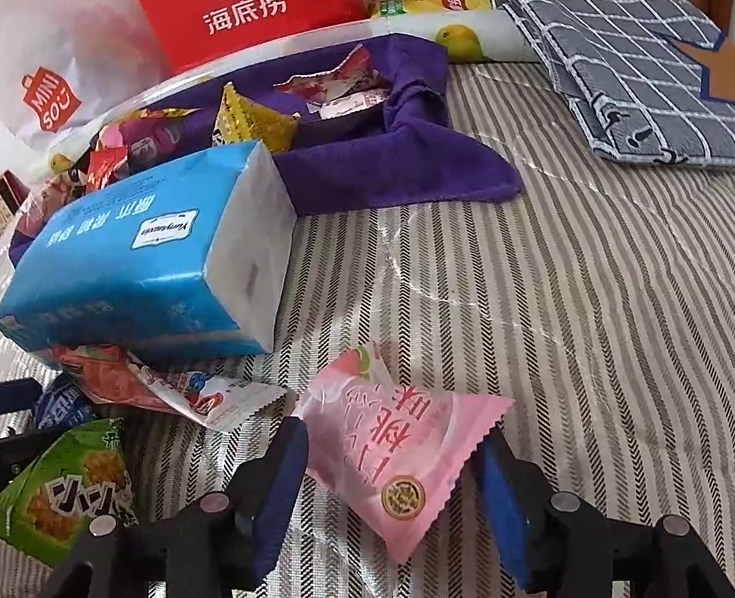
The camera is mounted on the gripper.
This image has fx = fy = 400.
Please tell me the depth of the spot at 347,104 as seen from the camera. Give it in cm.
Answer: It's 22.3 cm away.
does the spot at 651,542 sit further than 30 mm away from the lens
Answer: yep
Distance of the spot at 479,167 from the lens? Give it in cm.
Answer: Roughly 18.7 cm.
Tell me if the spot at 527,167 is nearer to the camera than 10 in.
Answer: yep
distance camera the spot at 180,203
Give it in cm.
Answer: 13.6 cm, roughly.
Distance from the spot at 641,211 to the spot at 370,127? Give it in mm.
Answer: Estimated: 165 mm.
